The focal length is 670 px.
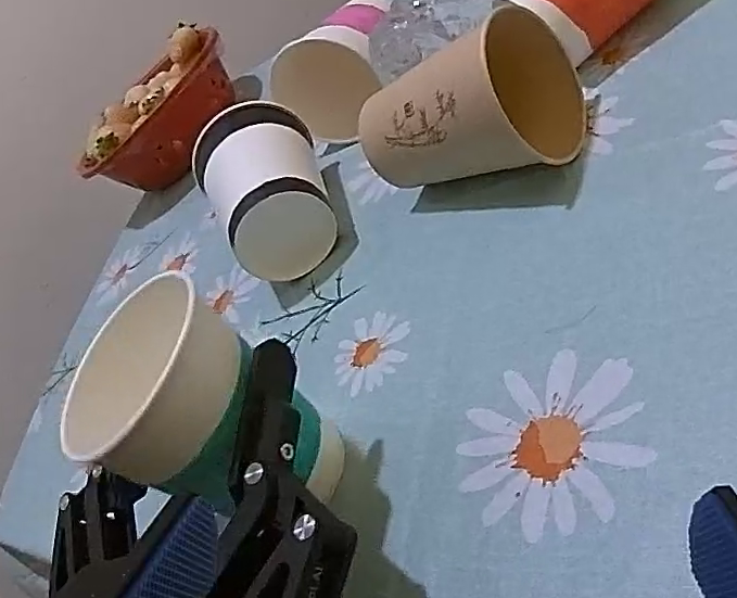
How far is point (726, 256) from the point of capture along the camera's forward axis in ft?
0.642

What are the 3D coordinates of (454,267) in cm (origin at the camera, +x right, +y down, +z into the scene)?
(3.6, -1.3, 28.1)

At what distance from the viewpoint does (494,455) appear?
0.696 ft

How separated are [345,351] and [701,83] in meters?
0.196

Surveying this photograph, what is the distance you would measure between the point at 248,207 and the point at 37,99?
0.704m

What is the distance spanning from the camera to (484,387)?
0.232 m

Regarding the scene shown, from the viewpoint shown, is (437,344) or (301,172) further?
(301,172)

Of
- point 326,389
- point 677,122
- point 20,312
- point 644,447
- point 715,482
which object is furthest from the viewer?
point 20,312

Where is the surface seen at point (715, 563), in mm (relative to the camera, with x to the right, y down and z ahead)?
(56, 44, 93)

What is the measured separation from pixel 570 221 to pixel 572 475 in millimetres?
107

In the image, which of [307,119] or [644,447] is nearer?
[644,447]

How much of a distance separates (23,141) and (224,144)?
616 mm

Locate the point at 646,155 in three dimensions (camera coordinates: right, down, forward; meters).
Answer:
(0.110, -0.059, 0.246)

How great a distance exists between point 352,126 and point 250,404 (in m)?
0.242

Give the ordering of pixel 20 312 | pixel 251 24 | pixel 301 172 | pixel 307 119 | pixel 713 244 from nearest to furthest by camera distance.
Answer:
pixel 713 244
pixel 301 172
pixel 307 119
pixel 20 312
pixel 251 24

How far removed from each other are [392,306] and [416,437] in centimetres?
7.1

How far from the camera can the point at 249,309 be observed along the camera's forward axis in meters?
0.371

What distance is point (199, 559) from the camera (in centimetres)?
10.6

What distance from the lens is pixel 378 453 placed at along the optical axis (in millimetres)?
246

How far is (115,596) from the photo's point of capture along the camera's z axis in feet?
0.272

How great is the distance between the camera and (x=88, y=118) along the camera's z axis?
90.1cm

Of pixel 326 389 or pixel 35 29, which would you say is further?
pixel 35 29

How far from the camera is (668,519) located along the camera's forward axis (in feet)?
0.527
